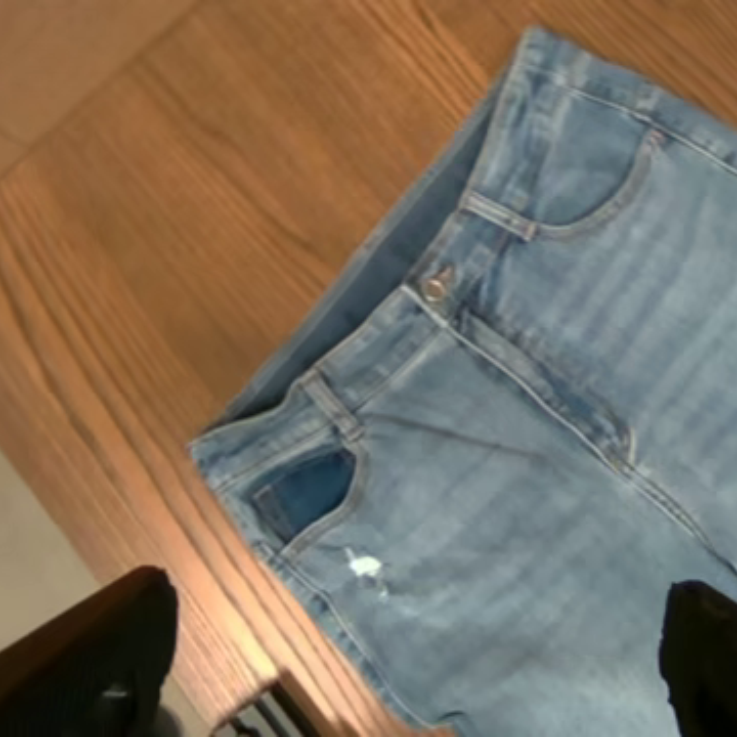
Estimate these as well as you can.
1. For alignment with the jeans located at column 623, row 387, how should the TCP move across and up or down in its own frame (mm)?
130 mm right / 130 mm down.
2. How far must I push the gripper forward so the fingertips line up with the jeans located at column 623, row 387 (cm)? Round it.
31 cm.
